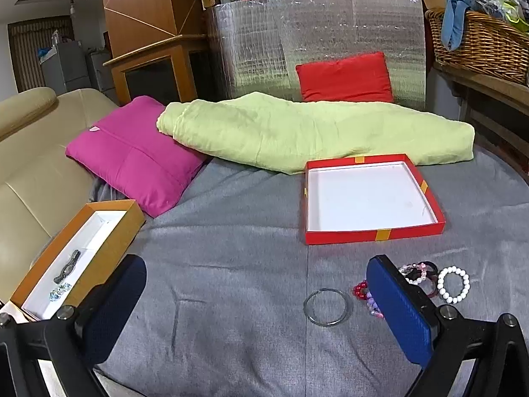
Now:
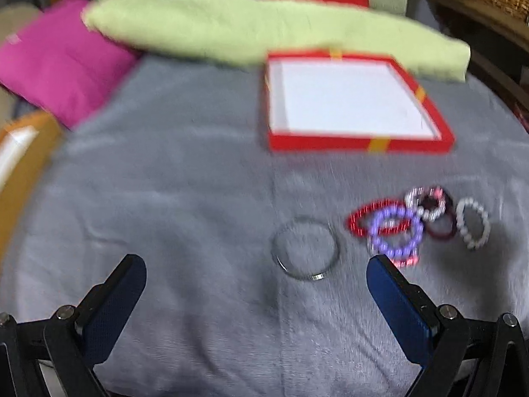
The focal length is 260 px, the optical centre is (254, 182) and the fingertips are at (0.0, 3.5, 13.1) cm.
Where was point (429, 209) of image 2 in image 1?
[412, 279]
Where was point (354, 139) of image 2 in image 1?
[366, 233]
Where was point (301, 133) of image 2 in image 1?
[327, 233]
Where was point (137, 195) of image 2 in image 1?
[213, 271]
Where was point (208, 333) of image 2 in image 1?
[259, 358]
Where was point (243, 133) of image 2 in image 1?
[288, 232]
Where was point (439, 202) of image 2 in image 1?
[421, 274]
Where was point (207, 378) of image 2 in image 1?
[255, 386]
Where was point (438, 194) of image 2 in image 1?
[422, 267]
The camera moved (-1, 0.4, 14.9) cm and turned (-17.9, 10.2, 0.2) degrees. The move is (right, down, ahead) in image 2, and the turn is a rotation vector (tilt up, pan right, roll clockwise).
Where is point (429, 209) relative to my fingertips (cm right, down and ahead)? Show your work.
Same point in image 1: (412, 279)
Lens distortion: too large to triangulate
Estimated depth ≈ 22.9 cm
Right of the camera ≈ 18.5 cm
Down from the camera ≈ 2.9 cm
From the fingertips = (right, down, depth) - fingertips = (18.5, 2.9, 22.9) - (0.0, 3.5, 13.1) = (18.5, -0.6, 9.8) cm
If I closed now, would that point be between the fingertips? no
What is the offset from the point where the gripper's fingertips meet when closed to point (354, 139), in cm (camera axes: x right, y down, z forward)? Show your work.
Same point in image 1: (366, 233)
Lens distortion: too large to triangulate
Estimated depth ≈ 29.5 cm
Right of the camera ≈ 12.1 cm
Down from the camera ≈ -5.2 cm
From the fingertips = (right, down, depth) - fingertips = (12.1, -5.2, 29.5) - (0.0, 3.5, 13.1) = (12.1, -8.7, 16.4) cm
If I closed now, would that point be between the fingertips? no
